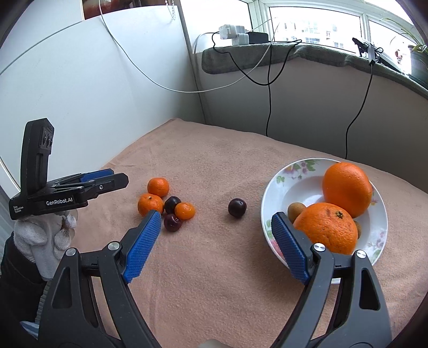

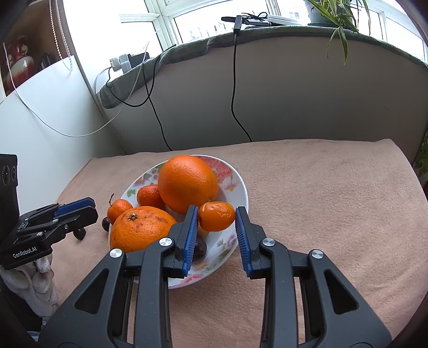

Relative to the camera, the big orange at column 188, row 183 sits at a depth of 15.6 cm.
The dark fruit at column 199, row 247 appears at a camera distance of 13.4 cm.
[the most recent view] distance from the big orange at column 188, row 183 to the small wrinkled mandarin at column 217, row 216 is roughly 5.5 cm
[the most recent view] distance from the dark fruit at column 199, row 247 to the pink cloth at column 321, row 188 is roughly 15.5 cm
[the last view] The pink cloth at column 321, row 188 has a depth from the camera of 17.0 cm.
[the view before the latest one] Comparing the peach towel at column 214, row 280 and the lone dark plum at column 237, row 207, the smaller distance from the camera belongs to the peach towel.
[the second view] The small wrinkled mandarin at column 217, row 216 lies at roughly 11.2 cm from the camera.
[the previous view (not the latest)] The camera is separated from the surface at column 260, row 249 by 17.1 cm.
